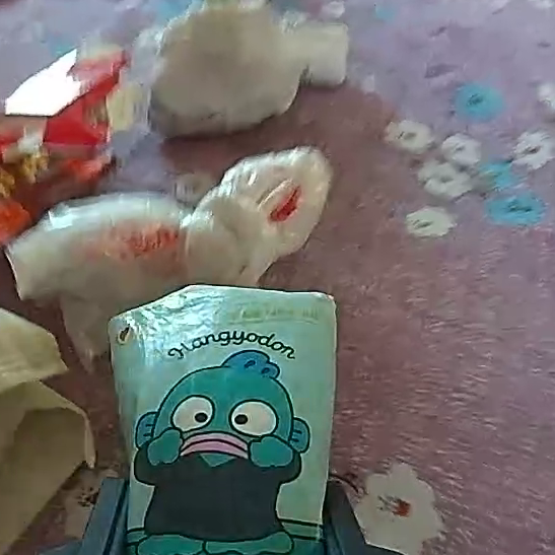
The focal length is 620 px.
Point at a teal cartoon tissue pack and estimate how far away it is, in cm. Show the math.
Position in the image: (225, 378)
Endpoints: (130, 464), (328, 464)
Apparent span = 328 - 130 = 198 px
True span ≈ 3.5 cm
Depth = focal length × true span / apparent span = 620 × 3.5 / 198 = 11.0 cm
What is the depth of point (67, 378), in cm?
18.3
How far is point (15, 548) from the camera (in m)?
0.149
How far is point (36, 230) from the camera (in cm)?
16.8
